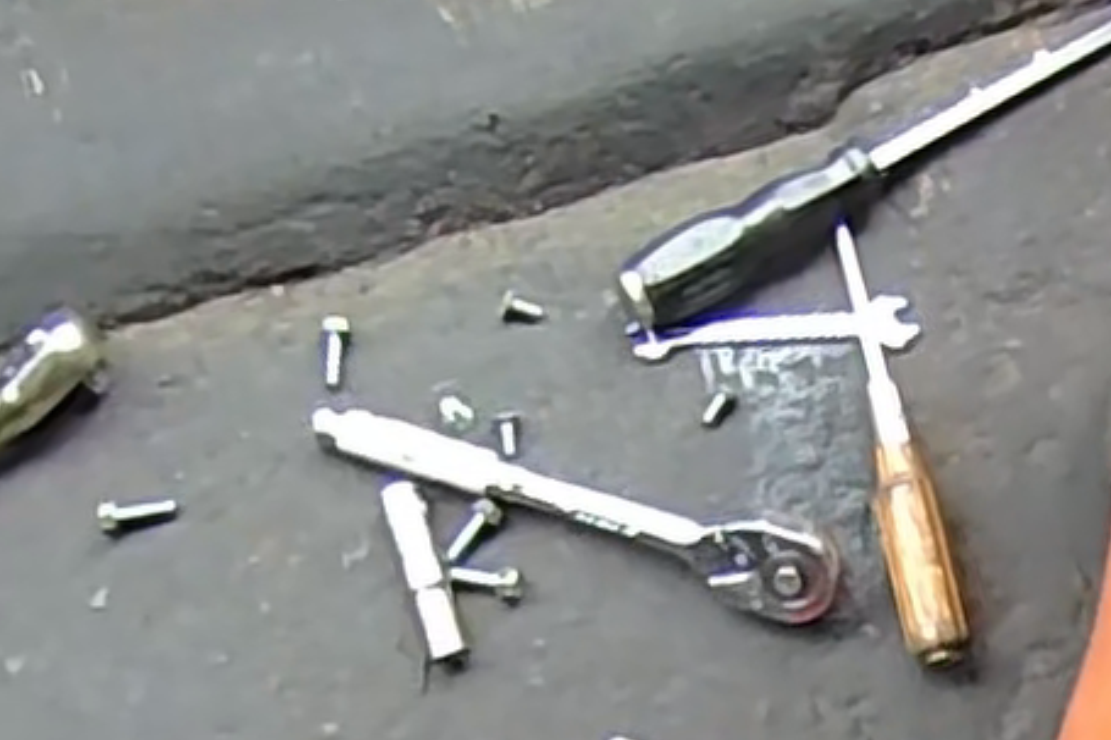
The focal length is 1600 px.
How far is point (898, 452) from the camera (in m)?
0.59
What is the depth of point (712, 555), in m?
0.57
